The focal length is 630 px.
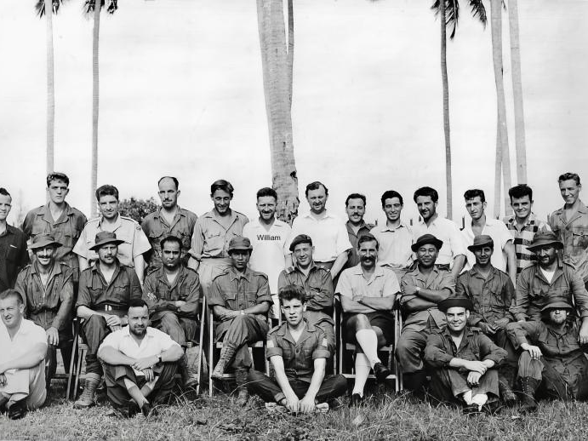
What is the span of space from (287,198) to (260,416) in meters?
3.19

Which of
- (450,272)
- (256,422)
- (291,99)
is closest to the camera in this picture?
(256,422)

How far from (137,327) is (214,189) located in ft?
5.66

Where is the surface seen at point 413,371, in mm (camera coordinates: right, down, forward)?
(1030, 1307, 5499)

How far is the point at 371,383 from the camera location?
584 cm

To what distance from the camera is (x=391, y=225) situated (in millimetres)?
6533

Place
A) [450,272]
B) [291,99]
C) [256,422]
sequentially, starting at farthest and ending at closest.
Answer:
[291,99] → [450,272] → [256,422]

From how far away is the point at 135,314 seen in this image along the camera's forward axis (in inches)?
211

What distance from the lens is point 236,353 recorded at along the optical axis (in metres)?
5.56

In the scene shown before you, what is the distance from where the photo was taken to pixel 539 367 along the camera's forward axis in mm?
5379

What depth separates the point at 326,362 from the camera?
17.7 feet

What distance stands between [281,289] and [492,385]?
1.96 m

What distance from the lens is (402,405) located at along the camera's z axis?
5340 mm

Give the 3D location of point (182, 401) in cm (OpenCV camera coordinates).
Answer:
(-96, 156, 546)

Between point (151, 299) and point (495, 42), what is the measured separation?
7732 mm

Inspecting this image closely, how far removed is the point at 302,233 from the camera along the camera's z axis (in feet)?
21.3

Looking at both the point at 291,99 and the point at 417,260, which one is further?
the point at 291,99

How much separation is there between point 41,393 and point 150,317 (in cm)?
112

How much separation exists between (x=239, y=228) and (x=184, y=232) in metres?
0.59

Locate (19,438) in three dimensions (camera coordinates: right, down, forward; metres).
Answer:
(-2.24, 1.78, 5.13)

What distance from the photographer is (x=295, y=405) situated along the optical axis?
5177 millimetres

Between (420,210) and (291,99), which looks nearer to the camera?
(420,210)

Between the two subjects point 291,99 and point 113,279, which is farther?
point 291,99
